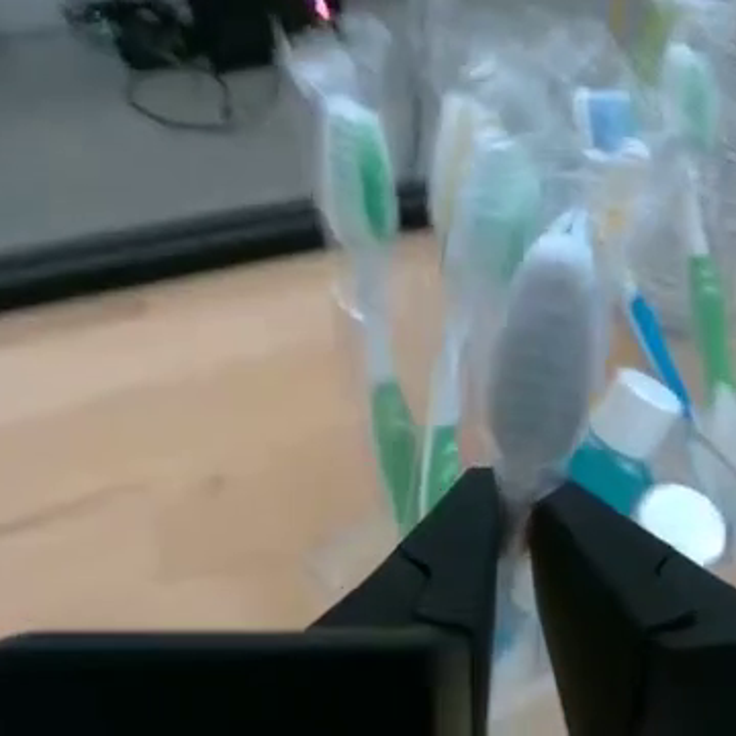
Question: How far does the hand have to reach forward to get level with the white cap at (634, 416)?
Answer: Approximately 8.8 cm.

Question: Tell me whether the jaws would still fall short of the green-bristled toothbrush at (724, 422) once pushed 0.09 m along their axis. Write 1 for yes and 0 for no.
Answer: 1

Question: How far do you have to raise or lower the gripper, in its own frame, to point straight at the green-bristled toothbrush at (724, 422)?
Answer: You'd move 4.4 cm down.

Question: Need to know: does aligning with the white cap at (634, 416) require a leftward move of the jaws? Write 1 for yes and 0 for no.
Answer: 0

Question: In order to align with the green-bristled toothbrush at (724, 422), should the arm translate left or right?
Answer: Right, as far as I can tell.

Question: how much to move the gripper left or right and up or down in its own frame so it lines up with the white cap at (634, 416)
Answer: You'd move 4.6 cm right and 2.5 cm down.

